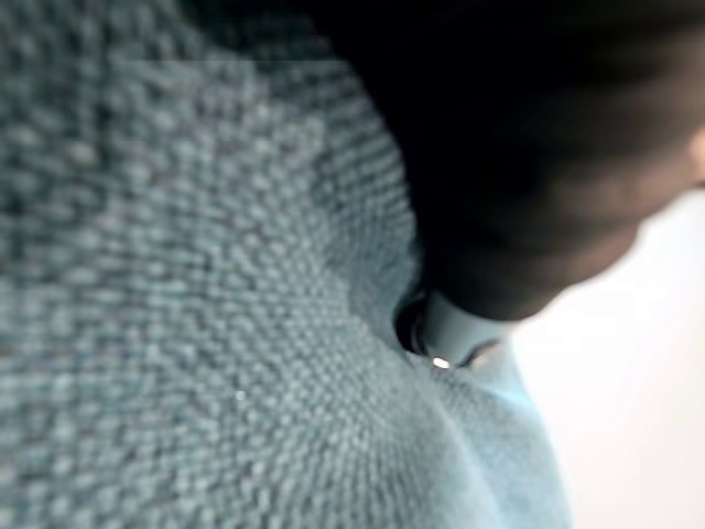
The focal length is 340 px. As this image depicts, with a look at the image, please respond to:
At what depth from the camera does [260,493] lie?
75 millimetres

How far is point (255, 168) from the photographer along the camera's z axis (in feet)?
0.217

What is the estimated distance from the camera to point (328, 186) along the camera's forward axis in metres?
0.076

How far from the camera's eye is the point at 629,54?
44 mm

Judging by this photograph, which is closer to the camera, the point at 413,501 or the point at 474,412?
the point at 413,501

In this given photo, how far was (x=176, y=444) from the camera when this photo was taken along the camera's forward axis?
0.066 metres

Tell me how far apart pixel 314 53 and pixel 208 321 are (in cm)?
5.4

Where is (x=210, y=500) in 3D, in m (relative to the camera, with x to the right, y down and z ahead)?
(-0.029, 0.043, 0.069)

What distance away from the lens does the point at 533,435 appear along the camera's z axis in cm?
13.3

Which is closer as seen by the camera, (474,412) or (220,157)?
(220,157)

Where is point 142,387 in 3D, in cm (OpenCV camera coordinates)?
(-3.9, 1.9, 6.2)

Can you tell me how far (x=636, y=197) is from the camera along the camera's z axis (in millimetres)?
58

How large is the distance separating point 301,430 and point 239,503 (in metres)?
0.018

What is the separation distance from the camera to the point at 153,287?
0.062 m

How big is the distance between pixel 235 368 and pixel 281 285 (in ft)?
0.063

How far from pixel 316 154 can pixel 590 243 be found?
0.183 feet

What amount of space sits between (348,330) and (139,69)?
6.2cm

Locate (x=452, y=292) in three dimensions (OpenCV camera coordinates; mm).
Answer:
(23, 2, 85)

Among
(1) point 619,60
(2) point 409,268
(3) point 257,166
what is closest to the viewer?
(1) point 619,60

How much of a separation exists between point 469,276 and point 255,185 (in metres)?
0.049

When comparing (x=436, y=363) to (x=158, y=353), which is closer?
(x=158, y=353)

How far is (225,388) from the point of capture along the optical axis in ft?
0.231

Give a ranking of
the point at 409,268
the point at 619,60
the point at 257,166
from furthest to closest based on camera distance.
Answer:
1. the point at 409,268
2. the point at 257,166
3. the point at 619,60
